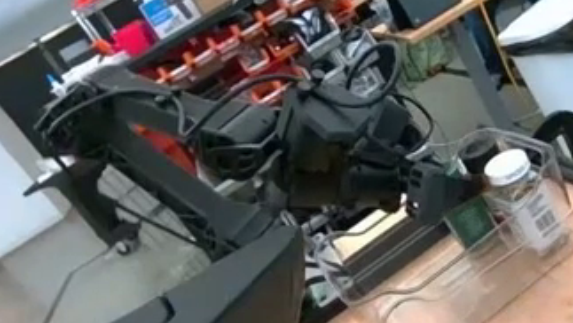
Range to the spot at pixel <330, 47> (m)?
2.25 metres.
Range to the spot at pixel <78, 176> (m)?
3.68 metres.
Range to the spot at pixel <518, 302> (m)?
0.53 metres.
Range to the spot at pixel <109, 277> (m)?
4.15 metres.
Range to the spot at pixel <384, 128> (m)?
0.55 metres.
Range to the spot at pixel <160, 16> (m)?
2.30 metres.
